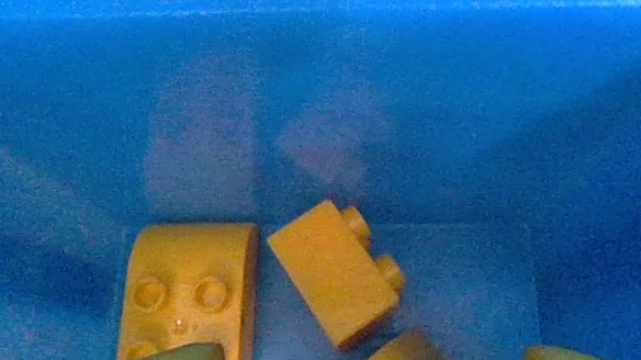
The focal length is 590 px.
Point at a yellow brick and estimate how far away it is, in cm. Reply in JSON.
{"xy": [351, 289], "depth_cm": 14.4}
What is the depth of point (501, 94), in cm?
9.6
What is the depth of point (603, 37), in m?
0.08
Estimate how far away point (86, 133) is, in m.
0.11
